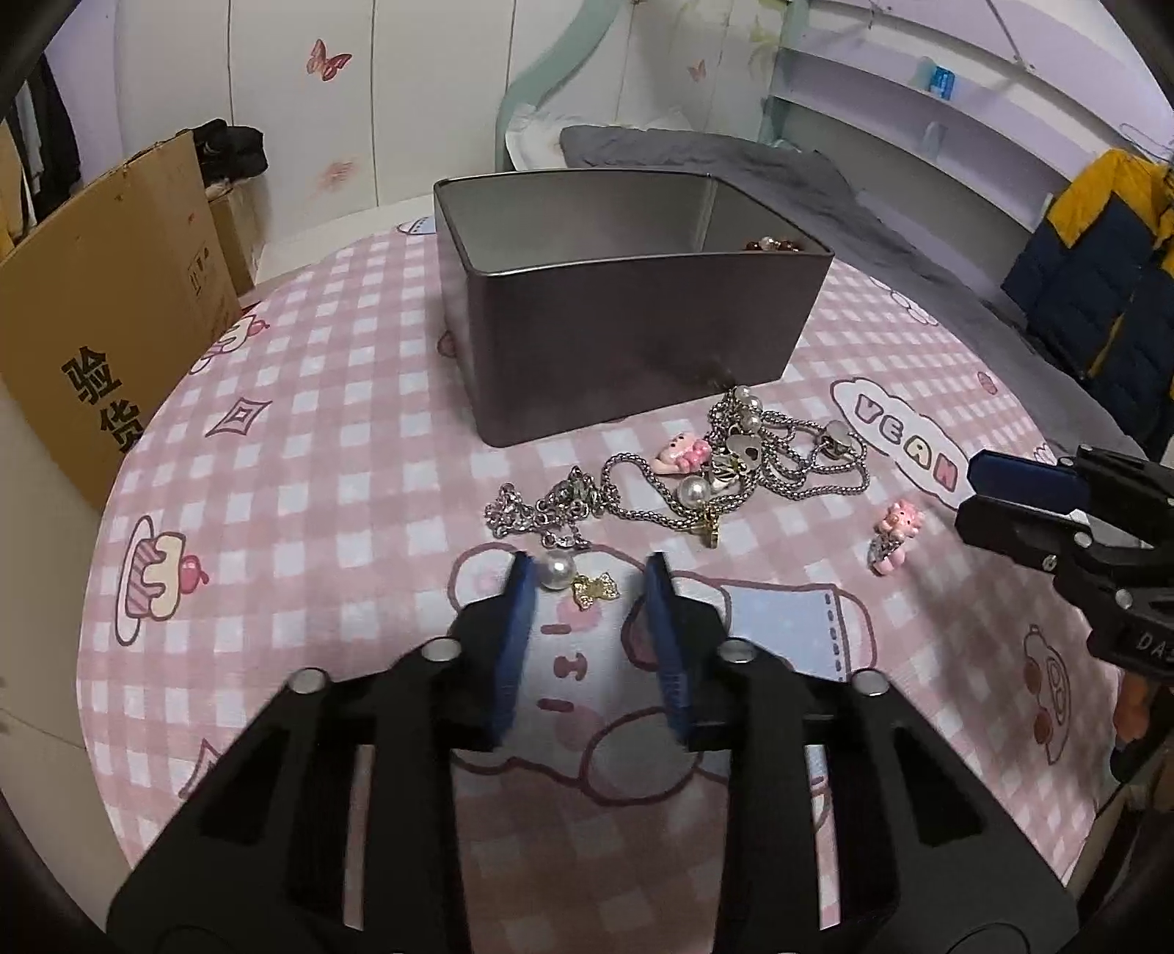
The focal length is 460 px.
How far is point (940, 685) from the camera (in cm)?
10.6
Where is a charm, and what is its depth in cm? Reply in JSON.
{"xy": [687, 452], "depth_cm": 15.5}
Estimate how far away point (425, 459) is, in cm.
14.9
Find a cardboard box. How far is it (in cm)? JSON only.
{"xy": [234, 213], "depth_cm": 63.9}
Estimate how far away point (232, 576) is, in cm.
10.9
